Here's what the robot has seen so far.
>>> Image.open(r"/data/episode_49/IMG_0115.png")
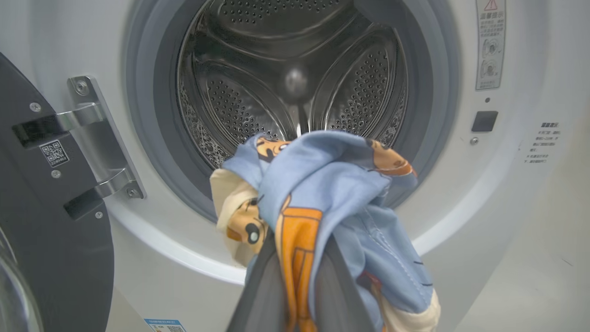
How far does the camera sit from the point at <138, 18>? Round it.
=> It's 19 centimeters away.
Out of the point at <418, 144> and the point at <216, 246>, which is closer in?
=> Pretty sure it's the point at <418, 144>.
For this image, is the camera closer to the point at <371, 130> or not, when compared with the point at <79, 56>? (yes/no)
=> no
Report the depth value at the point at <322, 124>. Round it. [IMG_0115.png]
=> I'd say 60 centimeters.
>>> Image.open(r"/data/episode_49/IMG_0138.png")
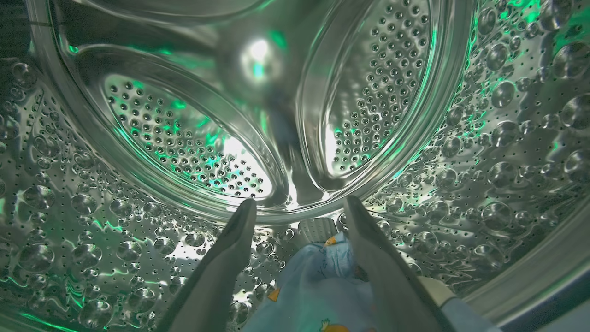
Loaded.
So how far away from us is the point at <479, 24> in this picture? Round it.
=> Depth: 23 centimeters.
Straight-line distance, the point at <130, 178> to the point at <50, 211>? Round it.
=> I get 11 centimeters.
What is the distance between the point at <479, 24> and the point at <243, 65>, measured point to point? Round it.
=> approx 27 centimeters
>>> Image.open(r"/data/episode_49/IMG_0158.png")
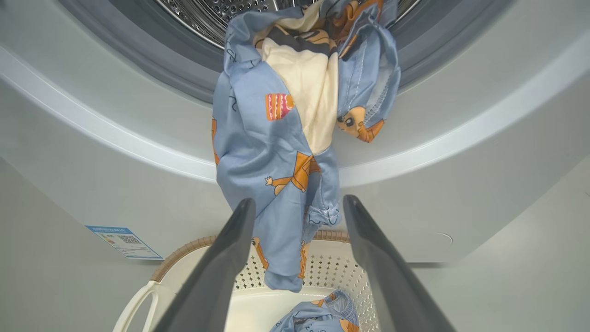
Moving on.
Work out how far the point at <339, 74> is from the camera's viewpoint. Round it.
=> Estimated at 17 centimeters.
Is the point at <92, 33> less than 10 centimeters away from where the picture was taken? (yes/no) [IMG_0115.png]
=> no
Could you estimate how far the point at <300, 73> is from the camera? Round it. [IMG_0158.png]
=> Depth: 17 centimeters.
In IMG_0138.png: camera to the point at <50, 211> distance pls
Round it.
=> Somewhere near 22 centimeters.
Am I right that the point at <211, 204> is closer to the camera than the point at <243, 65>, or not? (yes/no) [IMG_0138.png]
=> no
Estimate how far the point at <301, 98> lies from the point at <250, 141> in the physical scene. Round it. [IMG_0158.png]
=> My estimate is 5 centimeters.
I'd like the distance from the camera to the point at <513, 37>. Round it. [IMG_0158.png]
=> It's about 15 centimeters away.
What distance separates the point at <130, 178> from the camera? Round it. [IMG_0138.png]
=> Roughly 32 centimeters.
